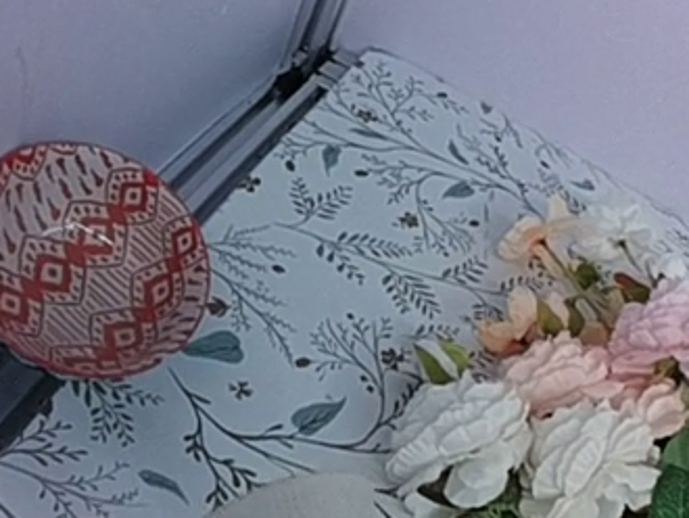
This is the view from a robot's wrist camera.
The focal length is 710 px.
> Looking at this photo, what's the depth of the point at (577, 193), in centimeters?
55.4cm
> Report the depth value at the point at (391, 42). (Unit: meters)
0.600m
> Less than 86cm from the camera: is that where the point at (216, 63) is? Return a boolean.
true
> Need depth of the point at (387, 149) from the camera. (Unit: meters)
0.507m
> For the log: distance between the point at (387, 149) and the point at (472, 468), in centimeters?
27.1cm
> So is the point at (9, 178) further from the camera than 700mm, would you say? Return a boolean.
false
